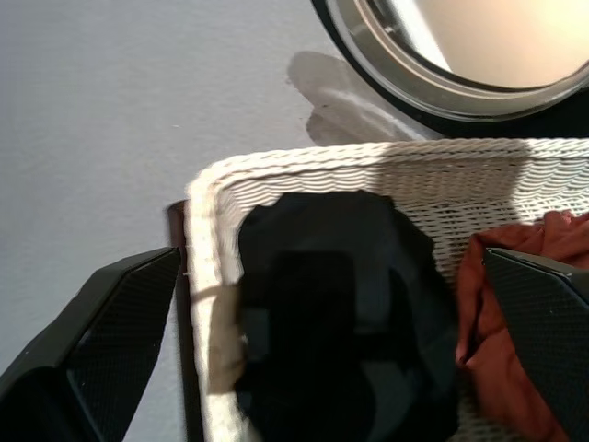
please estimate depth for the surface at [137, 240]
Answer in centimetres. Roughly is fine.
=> approx. 61 cm
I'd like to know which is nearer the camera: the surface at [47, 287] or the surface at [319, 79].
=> the surface at [47, 287]
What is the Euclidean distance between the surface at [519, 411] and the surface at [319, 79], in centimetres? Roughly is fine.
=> approx. 65 cm
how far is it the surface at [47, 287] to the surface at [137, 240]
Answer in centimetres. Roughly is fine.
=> approx. 16 cm
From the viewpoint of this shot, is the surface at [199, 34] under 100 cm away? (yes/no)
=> yes
